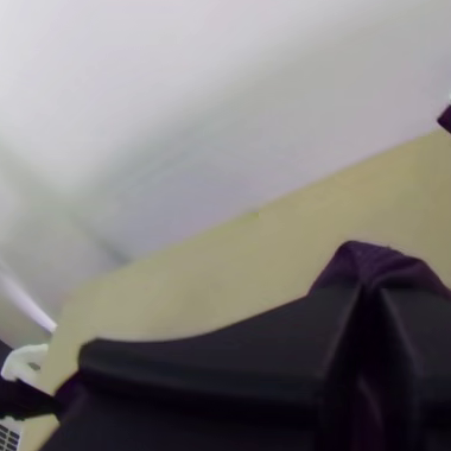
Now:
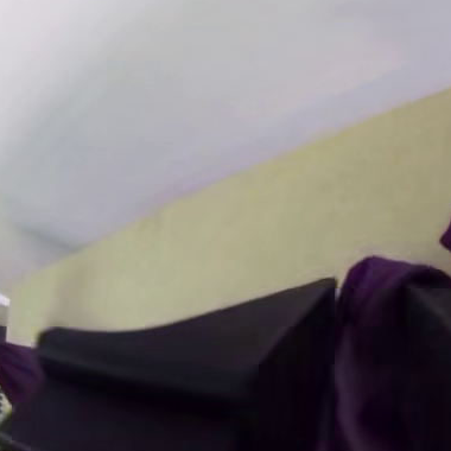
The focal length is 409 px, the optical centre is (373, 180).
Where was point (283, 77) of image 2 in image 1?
[355, 130]
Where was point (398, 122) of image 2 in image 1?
[424, 141]
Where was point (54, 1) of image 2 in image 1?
[223, 53]
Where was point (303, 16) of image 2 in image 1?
[373, 90]
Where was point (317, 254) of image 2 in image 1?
[377, 202]
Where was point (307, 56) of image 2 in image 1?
[372, 117]
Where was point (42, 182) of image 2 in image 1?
[147, 192]
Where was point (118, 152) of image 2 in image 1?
[225, 174]
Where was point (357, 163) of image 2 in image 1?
[401, 161]
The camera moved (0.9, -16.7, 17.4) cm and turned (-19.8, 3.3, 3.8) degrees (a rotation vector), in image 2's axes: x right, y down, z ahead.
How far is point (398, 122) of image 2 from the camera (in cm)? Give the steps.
Match in image 1: (424, 141)
Lens distortion: small
Corrected for the turn = (424, 141) rotated by (19.8, -3.3, -3.8) degrees = (396, -15)
Shift in y = -15 − 122 = -137 px
Pixels from centre = -15 − 180 = -195 px
Depth = (focal length × move down − pixels from centre × move ahead) / shift = (409 × (-16.7) − (-195) × 17.4) / (-137) = (-6830.3 − (-3393)) / (-137) = -3437.3 / (-137) = 25.1 cm
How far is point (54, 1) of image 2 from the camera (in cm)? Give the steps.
Match in image 1: (223, 53)
Lens distortion: too large to triangulate
Depth by eye ≈ 21.9 cm
